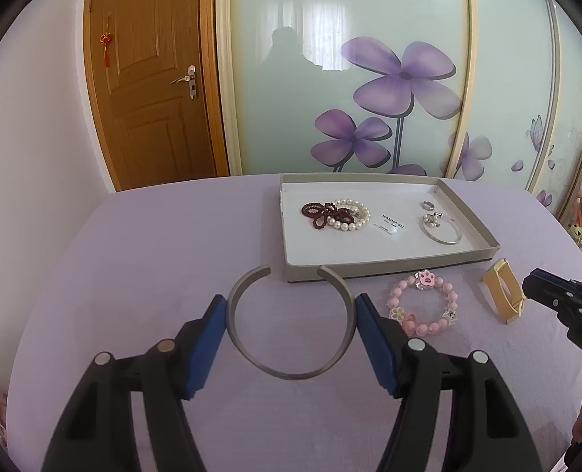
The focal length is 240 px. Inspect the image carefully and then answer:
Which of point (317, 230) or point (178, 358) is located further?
point (317, 230)

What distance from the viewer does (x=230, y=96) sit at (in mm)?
632

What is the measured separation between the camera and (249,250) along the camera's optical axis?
0.30 metres

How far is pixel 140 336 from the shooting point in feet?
0.66

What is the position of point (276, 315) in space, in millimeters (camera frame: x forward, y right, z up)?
(228, -14, -80)

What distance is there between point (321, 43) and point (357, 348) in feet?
2.47

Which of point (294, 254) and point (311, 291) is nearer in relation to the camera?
point (311, 291)

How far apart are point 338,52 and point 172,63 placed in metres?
0.95

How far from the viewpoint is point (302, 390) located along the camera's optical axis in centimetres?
17.0

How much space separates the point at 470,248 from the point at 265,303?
0.30 meters

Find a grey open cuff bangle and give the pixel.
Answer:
(289, 320)

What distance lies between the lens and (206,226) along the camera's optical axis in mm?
338

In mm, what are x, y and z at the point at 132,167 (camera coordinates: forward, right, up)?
(1353, -1122, 493)

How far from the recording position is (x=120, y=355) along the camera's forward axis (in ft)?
0.59

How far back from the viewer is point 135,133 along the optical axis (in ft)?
3.88

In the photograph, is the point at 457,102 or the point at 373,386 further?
the point at 457,102

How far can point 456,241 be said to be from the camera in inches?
11.42

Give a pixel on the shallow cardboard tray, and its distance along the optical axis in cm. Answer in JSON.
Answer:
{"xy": [389, 268], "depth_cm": 25.0}

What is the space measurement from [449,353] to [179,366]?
241 mm
